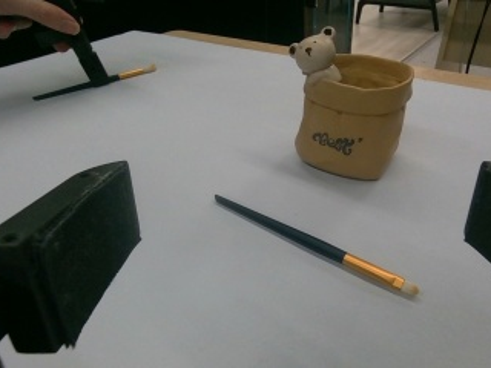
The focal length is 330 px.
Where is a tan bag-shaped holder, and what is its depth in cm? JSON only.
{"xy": [355, 106], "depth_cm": 22.6}
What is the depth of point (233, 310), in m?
0.181
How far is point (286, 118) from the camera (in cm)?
35.4
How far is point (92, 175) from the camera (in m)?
0.075
